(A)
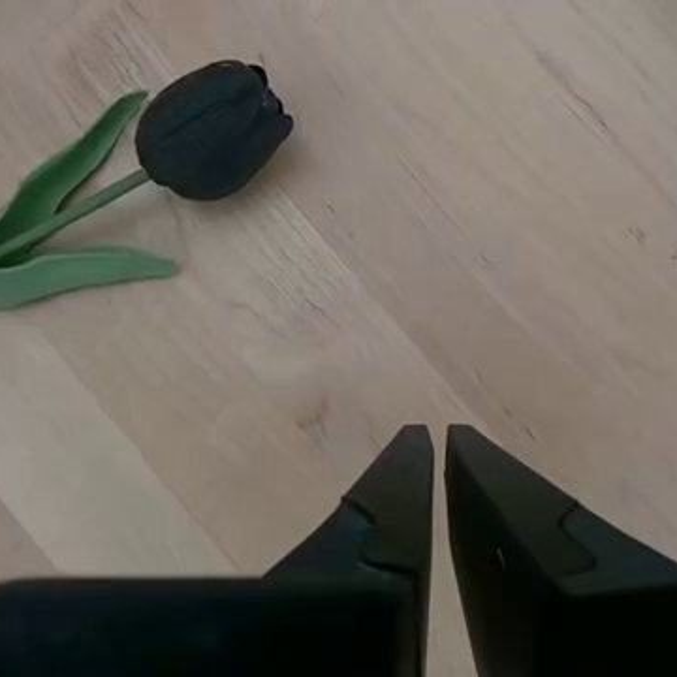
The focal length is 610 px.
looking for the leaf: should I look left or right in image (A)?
left
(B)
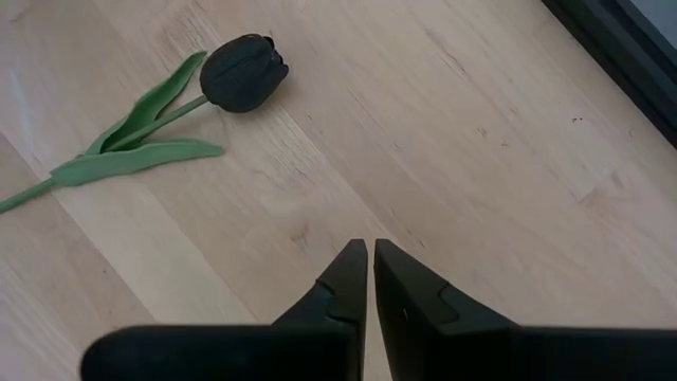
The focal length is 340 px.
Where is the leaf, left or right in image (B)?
left
